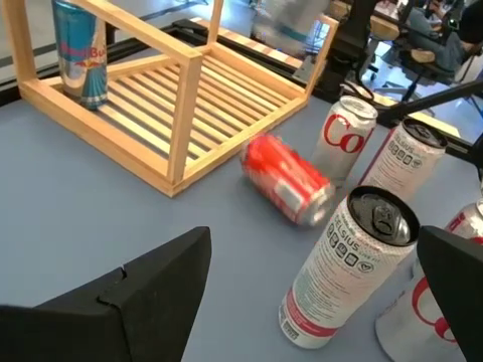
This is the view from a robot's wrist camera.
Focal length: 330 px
[INFO] the silver can located at <349, 125> distance (gripper tips): 32.2 centimeters
[INFO] the red can located at <287, 179> offset left or right of the jaws: left 0.8 centimeters
[INFO] forward distance from fingertips along the tool axis to the red can located at <287, 179>: 23.8 centimeters
